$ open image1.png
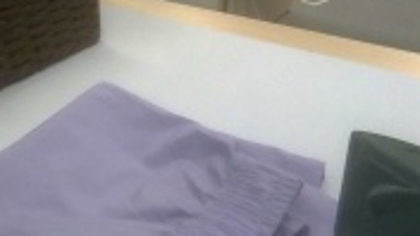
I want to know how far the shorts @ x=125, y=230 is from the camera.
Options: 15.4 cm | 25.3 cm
25.3 cm
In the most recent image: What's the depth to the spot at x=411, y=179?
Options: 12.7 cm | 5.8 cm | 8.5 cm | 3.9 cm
8.5 cm
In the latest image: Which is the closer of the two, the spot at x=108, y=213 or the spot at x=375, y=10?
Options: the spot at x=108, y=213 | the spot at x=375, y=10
the spot at x=108, y=213
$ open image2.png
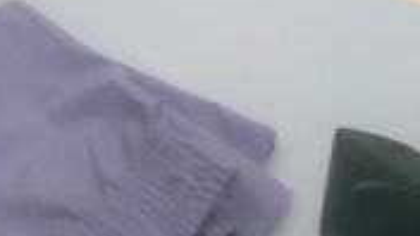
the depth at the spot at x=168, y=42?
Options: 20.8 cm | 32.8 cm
32.8 cm
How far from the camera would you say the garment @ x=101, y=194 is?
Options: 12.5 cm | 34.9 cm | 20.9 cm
20.9 cm
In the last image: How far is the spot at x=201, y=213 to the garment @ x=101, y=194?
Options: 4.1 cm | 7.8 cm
4.1 cm
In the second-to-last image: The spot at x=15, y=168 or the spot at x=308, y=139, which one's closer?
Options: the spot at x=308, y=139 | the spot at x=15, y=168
the spot at x=15, y=168
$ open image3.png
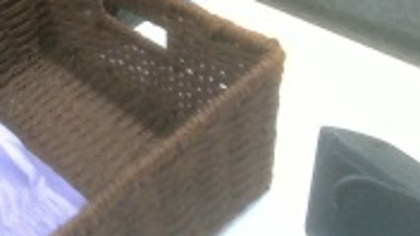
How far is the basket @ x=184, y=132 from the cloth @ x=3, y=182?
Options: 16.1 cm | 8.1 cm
16.1 cm
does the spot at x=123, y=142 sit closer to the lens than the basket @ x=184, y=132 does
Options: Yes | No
No
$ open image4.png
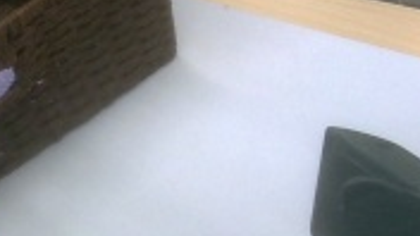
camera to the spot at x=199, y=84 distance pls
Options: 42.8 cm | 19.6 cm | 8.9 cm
42.8 cm
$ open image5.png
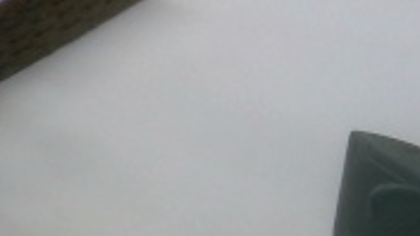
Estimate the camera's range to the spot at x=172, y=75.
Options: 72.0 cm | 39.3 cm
39.3 cm
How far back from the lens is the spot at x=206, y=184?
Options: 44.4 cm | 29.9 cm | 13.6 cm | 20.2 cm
29.9 cm
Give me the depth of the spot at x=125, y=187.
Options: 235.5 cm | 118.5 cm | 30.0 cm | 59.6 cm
30.0 cm
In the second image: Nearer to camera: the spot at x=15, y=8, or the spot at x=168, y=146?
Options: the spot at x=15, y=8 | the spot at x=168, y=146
the spot at x=168, y=146
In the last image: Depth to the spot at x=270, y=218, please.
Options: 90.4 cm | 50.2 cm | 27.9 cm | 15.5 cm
27.9 cm
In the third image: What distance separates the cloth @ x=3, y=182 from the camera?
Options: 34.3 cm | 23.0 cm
34.3 cm
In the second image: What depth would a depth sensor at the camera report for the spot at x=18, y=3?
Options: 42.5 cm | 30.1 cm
30.1 cm
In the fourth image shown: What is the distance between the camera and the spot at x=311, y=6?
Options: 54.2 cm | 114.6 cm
54.2 cm
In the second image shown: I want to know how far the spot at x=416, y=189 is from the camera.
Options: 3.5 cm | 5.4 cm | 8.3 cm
8.3 cm
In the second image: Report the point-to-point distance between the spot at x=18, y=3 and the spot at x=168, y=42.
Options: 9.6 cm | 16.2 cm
9.6 cm
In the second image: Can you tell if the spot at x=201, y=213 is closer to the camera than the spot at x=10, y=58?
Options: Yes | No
Yes
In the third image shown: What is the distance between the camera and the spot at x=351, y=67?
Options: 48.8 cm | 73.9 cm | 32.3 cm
48.8 cm
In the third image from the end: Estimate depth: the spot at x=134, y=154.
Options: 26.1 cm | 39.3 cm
39.3 cm
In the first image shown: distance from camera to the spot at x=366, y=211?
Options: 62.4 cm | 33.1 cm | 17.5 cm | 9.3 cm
9.3 cm
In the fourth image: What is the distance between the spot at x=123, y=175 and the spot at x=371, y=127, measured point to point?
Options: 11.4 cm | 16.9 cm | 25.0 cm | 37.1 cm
16.9 cm
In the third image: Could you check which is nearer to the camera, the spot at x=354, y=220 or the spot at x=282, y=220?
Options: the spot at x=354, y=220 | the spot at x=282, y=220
the spot at x=354, y=220
